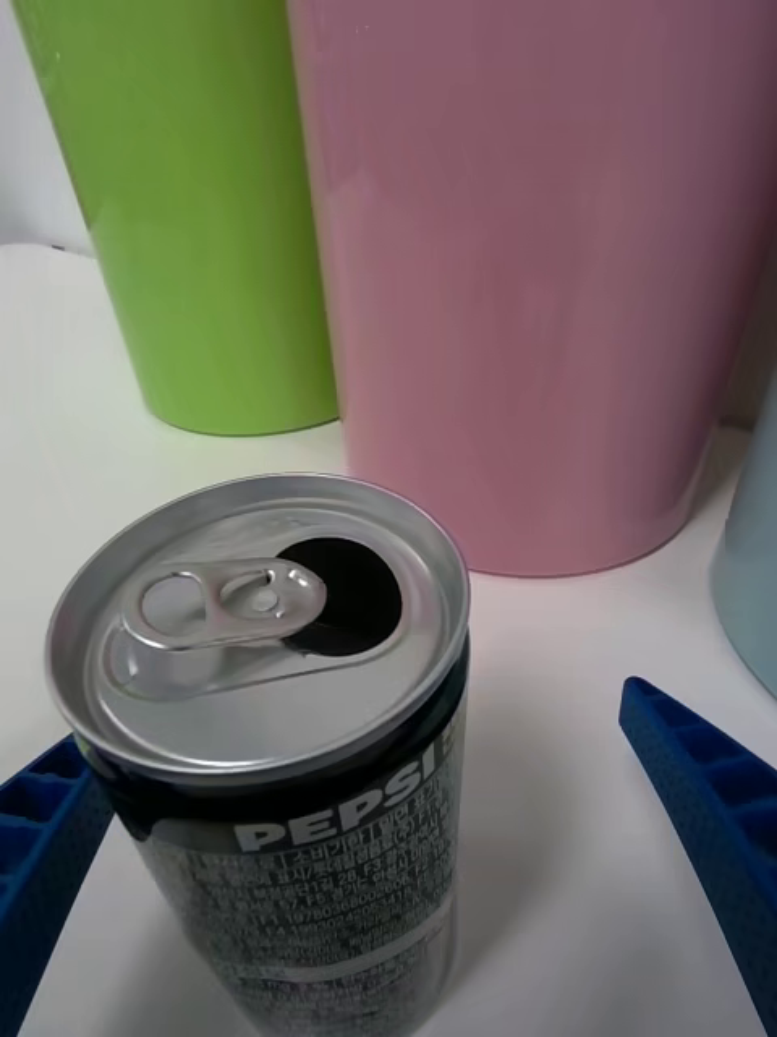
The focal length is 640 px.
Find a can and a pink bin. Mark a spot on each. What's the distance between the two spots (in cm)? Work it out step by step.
Can: at (284, 715), depth ≈ 6.8 cm
Pink bin: at (541, 285), depth ≈ 16.5 cm
Offset in the image plane ≈ 9.8 cm
Depth offset = 16.5 − 6.8 = 9.7 cm
Straight-line distance = √(offset in the image plane² + depth offset²) = √(9.8² + 9.7²) = 13.8 cm
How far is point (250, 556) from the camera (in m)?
0.090
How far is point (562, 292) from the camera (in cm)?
16.5
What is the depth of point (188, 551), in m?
0.093
